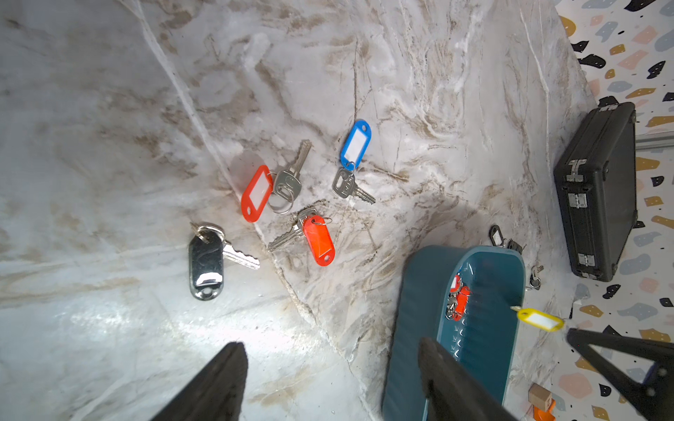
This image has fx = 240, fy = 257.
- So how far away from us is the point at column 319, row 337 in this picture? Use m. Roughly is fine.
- 0.23 metres
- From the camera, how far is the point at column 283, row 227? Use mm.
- 200 millimetres
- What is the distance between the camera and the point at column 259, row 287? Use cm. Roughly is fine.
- 20 centimetres
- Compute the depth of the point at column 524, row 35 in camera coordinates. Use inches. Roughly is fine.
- 14 inches
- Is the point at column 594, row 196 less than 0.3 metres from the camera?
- Nope
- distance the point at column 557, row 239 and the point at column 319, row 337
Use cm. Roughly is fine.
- 56 centimetres
